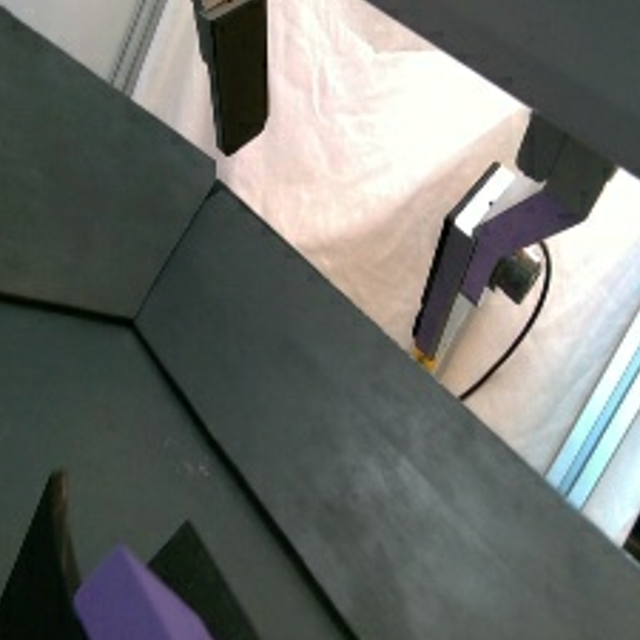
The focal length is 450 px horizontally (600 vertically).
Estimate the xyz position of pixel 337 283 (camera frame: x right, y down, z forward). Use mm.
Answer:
(23, -38, 606)

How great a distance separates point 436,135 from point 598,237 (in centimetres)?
21.4

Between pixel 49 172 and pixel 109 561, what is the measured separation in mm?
367

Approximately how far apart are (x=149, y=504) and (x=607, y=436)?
42.8 cm

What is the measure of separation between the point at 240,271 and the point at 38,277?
0.712 ft

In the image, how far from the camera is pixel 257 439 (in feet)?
1.379

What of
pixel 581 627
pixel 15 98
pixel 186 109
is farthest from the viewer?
pixel 186 109

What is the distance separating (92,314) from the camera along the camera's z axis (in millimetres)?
455

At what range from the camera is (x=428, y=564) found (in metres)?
0.369

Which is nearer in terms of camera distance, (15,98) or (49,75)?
(15,98)

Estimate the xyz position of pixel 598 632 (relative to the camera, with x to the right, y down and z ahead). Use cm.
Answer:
(21.1, 17.8, 35.0)

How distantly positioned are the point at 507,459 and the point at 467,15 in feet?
1.334

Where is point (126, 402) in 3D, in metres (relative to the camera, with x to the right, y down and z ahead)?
(-0.173, 0.055, 0.390)

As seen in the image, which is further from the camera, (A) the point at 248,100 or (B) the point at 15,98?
(B) the point at 15,98

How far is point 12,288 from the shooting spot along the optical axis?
381 millimetres

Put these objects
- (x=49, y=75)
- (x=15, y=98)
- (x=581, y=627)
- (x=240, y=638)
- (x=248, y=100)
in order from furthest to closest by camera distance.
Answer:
(x=49, y=75) > (x=15, y=98) > (x=581, y=627) > (x=240, y=638) > (x=248, y=100)

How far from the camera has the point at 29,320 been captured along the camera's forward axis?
0.385 m

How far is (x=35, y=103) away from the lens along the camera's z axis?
413 mm

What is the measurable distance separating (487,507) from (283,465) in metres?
0.182

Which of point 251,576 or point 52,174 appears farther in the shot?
point 52,174

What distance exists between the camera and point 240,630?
0.238 m

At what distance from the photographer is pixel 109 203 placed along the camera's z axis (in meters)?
0.479

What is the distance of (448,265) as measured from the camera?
0.113m
